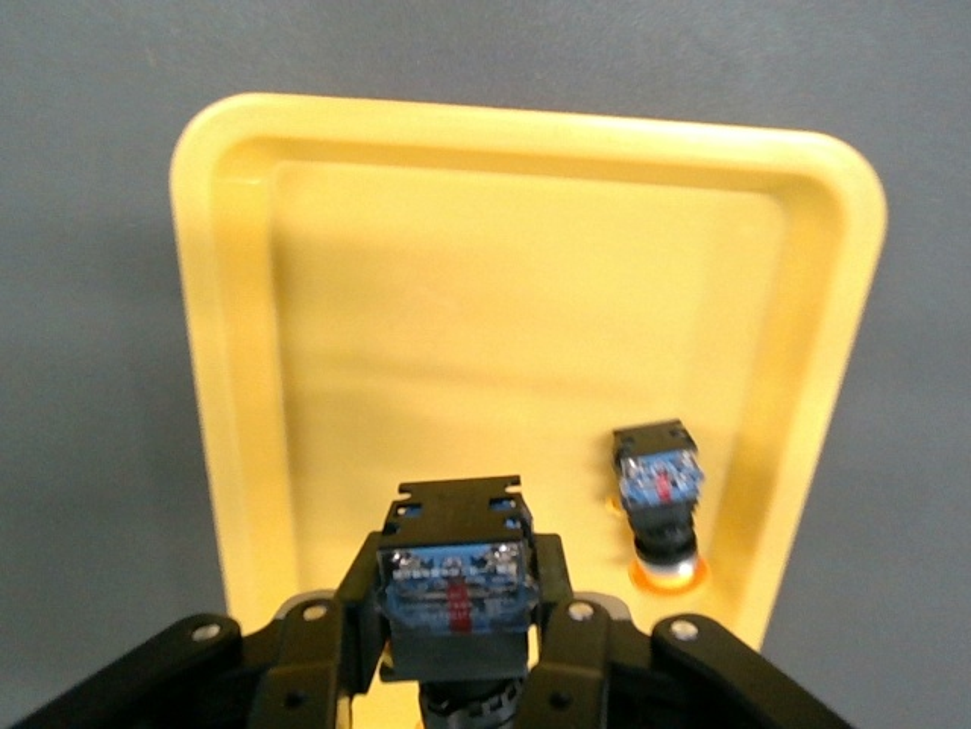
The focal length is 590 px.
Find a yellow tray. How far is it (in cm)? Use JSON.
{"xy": [436, 292], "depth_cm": 25.8}
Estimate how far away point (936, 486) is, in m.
0.286
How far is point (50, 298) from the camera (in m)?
0.269
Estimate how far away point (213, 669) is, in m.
0.103
